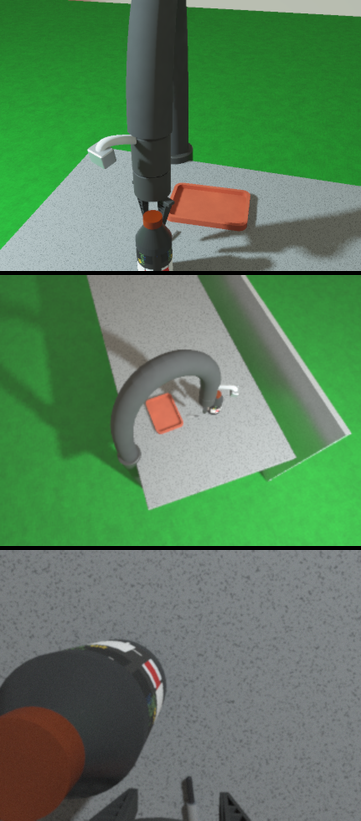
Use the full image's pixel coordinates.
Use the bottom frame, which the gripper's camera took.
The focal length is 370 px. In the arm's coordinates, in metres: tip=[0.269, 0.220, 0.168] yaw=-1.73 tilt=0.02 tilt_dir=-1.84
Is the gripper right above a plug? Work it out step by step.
Plug: at (192, 802)
Where the gripper would land: (185, 745)
Gap right in the image ≈ 0.006 m
Gap up in the image ≈ -0.037 m
Image right, in the arm's axes = (cos(yaw), sin(yaw)) = (cos(-1.73), sin(-1.73)) = (-0.159, -0.987)
Image up, in the arm's axes = (-sin(yaw), cos(yaw)) = (0.987, -0.159)
Move = gap right × image right + gap up × image up = 0.006 × (-0.159, -0.987) + (-0.037) × (0.987, -0.159) = (-0.037, 0.000) m
Target = tip + move = (0.269, 0.220) + (-0.037, 0.000) = (0.232, 0.220) m
Distance to move = √((-0.037)² + 0.000²) = 0.037 m
Lined up (within 0.02 m)? 0.037 ≥ 0.02, so no
